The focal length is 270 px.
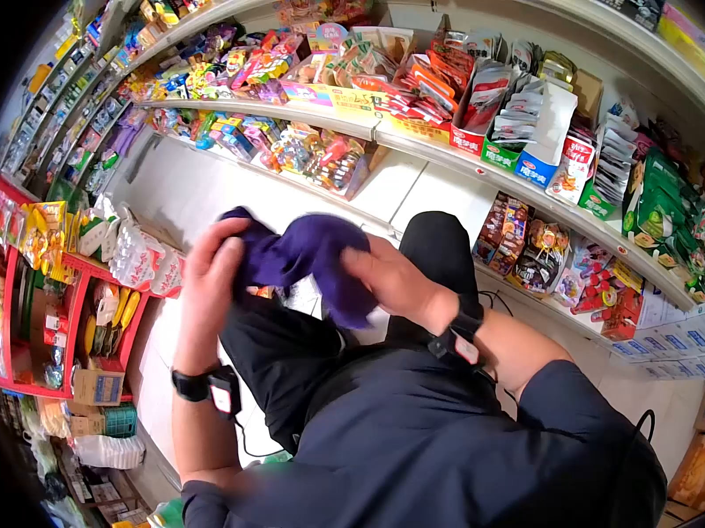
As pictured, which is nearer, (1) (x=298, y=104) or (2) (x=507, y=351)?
(2) (x=507, y=351)

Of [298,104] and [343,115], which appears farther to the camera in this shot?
[298,104]

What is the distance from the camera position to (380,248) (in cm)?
27.2

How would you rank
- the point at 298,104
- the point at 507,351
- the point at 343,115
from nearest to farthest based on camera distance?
the point at 507,351 → the point at 343,115 → the point at 298,104

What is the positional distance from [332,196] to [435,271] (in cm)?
59.7

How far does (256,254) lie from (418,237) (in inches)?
13.14

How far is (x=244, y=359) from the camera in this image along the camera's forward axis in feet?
1.564

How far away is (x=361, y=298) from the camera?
0.265 m

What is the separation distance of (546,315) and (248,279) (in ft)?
3.168

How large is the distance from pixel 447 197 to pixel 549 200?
50.7cm

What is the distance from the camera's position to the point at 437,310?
0.285m

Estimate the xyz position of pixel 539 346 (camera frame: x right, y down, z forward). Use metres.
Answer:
(0.230, 0.103, 0.267)

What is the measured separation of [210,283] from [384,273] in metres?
0.177

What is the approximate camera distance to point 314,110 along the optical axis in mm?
644

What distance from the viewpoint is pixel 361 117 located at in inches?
22.10

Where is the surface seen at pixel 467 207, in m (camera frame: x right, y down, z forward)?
(0.397, -0.200, 0.873)

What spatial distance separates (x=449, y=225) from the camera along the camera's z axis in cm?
50.5

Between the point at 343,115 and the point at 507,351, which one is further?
the point at 343,115

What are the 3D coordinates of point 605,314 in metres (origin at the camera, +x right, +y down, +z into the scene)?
(0.762, 0.153, 0.542)

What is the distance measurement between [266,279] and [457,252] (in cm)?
36.7

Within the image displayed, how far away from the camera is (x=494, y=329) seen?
281 mm

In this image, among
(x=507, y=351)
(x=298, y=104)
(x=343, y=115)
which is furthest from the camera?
(x=298, y=104)

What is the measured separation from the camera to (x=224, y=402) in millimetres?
261
